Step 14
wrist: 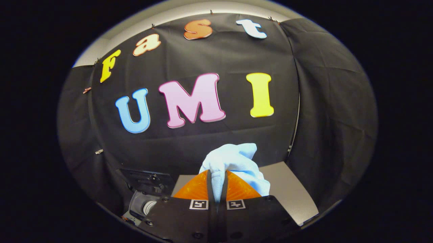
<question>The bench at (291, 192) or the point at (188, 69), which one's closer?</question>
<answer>bench at (291, 192)</answer>
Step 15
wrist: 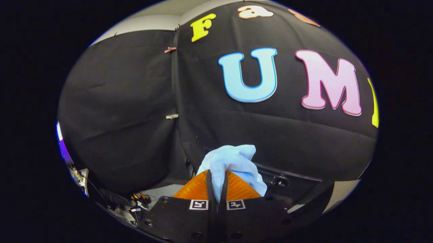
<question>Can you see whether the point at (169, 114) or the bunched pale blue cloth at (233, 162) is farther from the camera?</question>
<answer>point at (169, 114)</answer>
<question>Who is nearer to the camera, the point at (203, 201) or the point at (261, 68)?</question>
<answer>point at (203, 201)</answer>
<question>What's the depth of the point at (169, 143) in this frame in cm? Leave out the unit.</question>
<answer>91.9</answer>
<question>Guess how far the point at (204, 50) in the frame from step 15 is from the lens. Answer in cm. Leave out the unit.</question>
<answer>57.9</answer>
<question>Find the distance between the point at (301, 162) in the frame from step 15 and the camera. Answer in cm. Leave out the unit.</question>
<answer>43.3</answer>
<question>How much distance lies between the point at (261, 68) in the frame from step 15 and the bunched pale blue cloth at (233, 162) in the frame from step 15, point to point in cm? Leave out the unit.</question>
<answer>50.1</answer>
